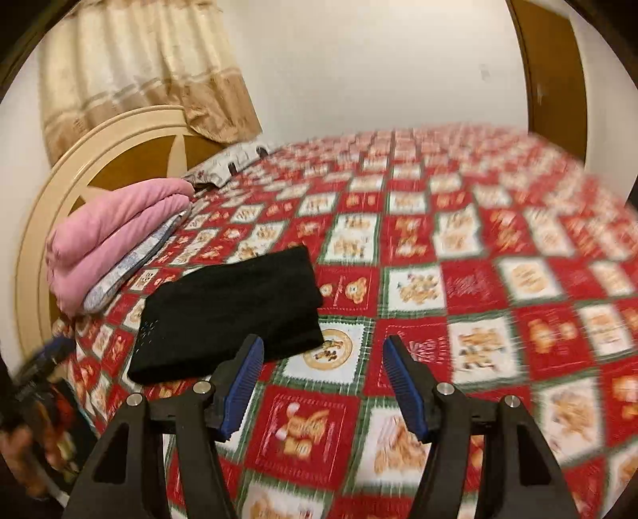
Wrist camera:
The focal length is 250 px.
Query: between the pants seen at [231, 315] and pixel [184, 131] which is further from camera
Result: pixel [184, 131]
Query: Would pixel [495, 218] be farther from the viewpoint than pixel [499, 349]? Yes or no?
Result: yes
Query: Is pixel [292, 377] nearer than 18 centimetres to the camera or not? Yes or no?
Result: no
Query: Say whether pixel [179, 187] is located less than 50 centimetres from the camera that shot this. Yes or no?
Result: no
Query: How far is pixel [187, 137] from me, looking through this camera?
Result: 104.9 centimetres
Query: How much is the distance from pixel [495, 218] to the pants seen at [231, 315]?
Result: 44.0 centimetres
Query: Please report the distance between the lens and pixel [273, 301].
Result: 26.2 centimetres
